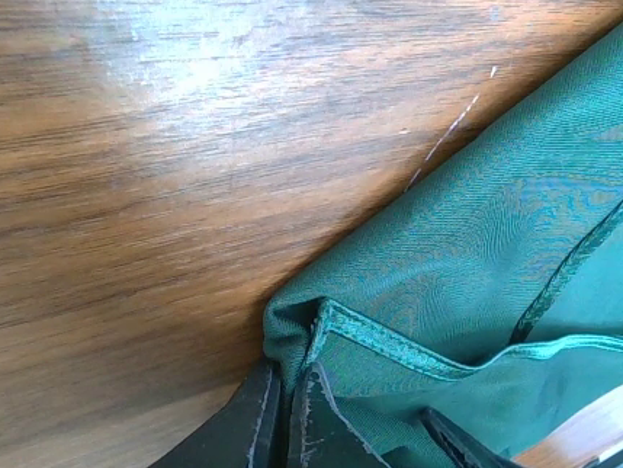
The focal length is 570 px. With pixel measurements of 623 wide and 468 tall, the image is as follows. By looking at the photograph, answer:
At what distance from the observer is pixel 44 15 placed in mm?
78

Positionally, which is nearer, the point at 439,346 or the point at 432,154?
the point at 432,154

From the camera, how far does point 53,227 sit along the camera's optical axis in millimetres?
96

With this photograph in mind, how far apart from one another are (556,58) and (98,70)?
105mm

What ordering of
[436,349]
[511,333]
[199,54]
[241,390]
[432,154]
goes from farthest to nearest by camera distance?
[511,333] > [436,349] > [432,154] > [241,390] > [199,54]

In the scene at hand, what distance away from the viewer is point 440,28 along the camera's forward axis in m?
0.11

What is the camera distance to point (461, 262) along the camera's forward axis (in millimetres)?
157

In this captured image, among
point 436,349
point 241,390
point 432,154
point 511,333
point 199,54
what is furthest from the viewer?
point 511,333

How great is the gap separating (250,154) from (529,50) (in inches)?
2.74

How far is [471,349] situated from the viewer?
0.20m

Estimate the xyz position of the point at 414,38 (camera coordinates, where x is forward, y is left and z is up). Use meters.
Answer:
(0.111, -0.020, 0.037)

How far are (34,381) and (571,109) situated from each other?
13.5cm

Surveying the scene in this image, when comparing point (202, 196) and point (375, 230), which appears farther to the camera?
point (375, 230)

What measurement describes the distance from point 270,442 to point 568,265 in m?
0.15

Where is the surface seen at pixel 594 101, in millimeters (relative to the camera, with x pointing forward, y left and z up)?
(139, -69, 32)

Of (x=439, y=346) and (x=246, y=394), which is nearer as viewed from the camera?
(x=246, y=394)

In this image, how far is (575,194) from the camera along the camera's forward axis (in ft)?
0.54

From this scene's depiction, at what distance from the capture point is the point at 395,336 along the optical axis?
0.517ft

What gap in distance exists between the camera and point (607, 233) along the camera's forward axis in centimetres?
19.3

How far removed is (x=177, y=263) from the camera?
0.11 m

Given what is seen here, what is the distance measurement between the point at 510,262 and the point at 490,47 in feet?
0.24

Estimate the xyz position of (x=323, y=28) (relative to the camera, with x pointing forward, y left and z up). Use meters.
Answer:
(0.100, -0.002, 0.035)

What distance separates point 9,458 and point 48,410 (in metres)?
0.02
